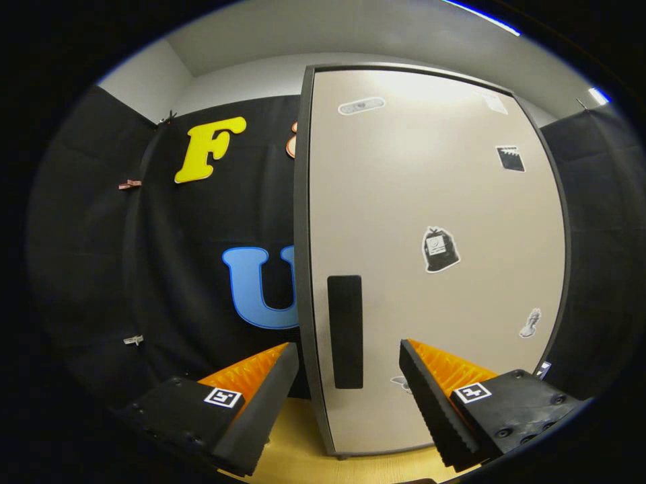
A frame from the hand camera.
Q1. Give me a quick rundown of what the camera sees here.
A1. A pale cabinet-like unit with a dark edge, a black handle and several stickers stands in front of the gripper. Behind it, black fabric hangs with large colourful letters on it, including a yellow F and a blue U. The two gripper fingers, with orange parts and square markers, come in from the bottom.

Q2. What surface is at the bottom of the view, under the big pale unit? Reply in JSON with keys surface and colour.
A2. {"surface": "smooth, wood-like", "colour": "yellowish"}

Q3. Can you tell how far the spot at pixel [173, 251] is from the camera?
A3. Around 665 millimetres.

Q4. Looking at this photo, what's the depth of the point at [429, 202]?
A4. Around 221 millimetres.

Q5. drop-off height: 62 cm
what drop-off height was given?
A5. The drop-off height given is 62 cm.

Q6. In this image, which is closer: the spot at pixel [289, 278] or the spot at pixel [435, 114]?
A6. The spot at pixel [435, 114].

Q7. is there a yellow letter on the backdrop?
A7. Yes, there's a yellow letter F at the upper left.

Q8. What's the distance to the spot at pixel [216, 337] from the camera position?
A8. Around 632 millimetres.

